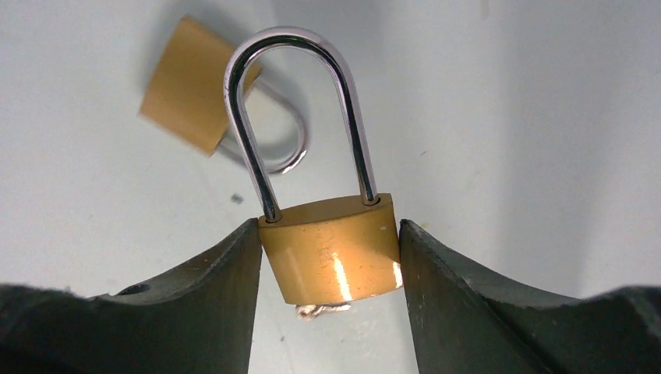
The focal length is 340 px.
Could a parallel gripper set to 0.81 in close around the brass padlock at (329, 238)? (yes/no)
no

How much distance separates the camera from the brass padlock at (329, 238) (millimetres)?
It's 129 mm away.

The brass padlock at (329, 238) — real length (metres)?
around 0.107 m

